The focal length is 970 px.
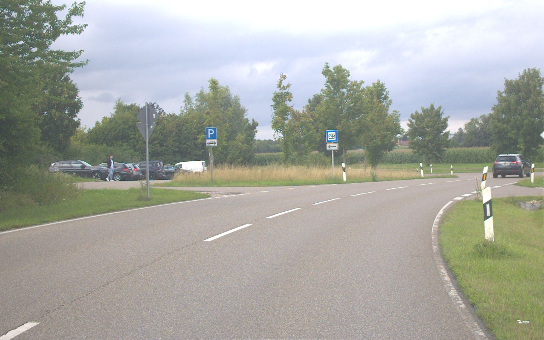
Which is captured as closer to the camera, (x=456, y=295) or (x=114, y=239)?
(x=456, y=295)

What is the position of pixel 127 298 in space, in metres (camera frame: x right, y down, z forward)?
(-1.48, 1.36, 10.09)

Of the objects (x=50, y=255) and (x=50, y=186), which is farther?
(x=50, y=186)

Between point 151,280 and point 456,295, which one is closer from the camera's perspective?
point 456,295

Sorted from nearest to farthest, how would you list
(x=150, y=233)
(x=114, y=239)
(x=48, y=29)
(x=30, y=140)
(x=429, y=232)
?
1. (x=114, y=239)
2. (x=150, y=233)
3. (x=429, y=232)
4. (x=48, y=29)
5. (x=30, y=140)

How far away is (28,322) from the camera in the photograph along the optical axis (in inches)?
336

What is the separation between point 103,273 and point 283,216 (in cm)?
1115

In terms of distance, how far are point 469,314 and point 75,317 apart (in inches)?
148

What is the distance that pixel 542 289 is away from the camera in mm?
10802

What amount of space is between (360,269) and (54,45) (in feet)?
52.9

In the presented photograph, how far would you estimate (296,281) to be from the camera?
11462 mm

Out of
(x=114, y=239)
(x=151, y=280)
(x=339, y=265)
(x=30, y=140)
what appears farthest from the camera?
(x=30, y=140)

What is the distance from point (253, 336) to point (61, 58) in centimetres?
1922

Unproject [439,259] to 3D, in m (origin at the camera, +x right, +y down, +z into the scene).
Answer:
(2.48, 1.36, 14.26)

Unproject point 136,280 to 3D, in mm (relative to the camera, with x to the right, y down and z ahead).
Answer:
(-1559, 1325, 11347)

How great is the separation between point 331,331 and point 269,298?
180 cm

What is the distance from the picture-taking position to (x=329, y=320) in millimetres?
8954

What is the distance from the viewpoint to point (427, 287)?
11210mm

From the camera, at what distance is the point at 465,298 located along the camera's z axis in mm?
10493

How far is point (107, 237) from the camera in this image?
16.8 m

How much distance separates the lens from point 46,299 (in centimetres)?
971

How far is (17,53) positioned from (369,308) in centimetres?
1702

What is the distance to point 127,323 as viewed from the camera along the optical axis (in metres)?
8.64
